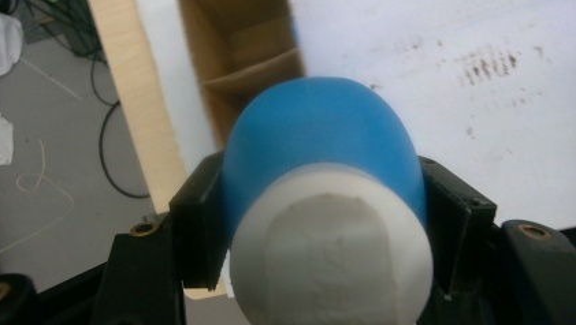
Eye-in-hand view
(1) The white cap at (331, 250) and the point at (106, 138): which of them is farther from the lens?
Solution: the point at (106, 138)
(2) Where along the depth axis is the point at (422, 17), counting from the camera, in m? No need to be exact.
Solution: about 0.40 metres
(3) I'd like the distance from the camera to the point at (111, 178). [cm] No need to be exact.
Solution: about 122 centimetres
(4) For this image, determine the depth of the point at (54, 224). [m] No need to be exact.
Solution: about 1.28 metres
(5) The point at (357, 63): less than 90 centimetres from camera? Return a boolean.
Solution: true
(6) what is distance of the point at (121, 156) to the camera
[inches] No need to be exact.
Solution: about 47 inches
